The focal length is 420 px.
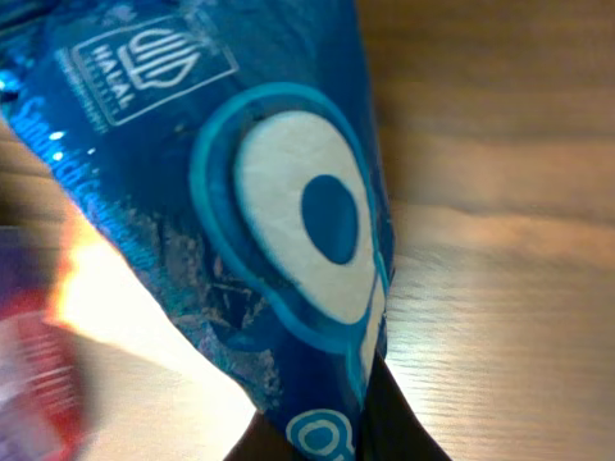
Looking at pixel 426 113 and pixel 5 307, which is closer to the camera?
pixel 426 113

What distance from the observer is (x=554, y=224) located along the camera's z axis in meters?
0.138

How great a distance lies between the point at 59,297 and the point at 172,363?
0.054 m

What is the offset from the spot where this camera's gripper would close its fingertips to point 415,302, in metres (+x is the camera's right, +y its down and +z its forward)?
(0.038, -0.007, 0.063)

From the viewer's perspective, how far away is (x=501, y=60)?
120mm

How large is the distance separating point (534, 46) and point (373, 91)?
1.88 inches

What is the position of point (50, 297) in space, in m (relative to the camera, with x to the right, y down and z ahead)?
(-0.108, 0.028, 0.179)

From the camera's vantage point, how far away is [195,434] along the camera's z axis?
206mm

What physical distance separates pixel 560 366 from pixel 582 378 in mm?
11

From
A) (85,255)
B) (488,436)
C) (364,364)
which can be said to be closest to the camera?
(364,364)

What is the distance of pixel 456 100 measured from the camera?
126 millimetres

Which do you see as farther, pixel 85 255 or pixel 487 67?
pixel 85 255

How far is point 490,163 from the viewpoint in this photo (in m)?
0.133

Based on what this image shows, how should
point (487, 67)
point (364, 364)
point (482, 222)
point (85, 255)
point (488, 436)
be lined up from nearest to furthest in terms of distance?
1. point (364, 364)
2. point (487, 67)
3. point (482, 222)
4. point (85, 255)
5. point (488, 436)

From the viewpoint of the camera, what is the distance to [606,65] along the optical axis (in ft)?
0.382

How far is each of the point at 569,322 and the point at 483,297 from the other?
0.035 m

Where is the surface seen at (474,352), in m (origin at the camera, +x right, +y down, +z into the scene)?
(0.067, 0.049, 0.164)

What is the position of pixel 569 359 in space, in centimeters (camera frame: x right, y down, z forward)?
(10.4, 5.1, 16.0)

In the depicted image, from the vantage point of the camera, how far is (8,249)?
16.3 cm

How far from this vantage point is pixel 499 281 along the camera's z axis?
0.492ft

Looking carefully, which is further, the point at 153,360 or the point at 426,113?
the point at 153,360

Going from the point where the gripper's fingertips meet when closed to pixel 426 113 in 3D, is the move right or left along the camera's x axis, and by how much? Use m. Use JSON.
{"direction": "right", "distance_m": 0.034}

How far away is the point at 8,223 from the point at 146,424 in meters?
0.113

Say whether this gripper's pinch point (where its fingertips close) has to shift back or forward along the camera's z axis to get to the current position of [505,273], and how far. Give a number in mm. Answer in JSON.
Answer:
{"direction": "forward", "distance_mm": 53}

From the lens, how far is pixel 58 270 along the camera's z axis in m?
0.173

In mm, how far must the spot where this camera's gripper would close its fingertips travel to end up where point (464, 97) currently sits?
93

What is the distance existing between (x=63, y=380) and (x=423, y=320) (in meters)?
0.159
